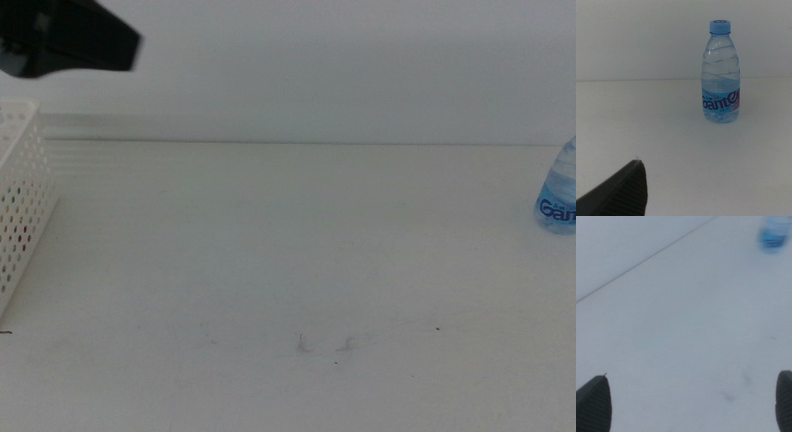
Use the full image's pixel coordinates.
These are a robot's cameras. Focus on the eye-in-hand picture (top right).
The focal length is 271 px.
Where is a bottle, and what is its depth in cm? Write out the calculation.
Position in the image: (722, 71)
Endpoints: (720, 20), (720, 122)
Span in pixels = 122 − 20 = 102 px
Physical span ≈ 16.5 cm
Depth = focal length × physical span / span in pixels = 271 × 16.5 / 102 = 43.8 cm
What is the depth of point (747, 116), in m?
0.485
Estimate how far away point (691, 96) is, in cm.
55.6
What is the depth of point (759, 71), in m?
0.632
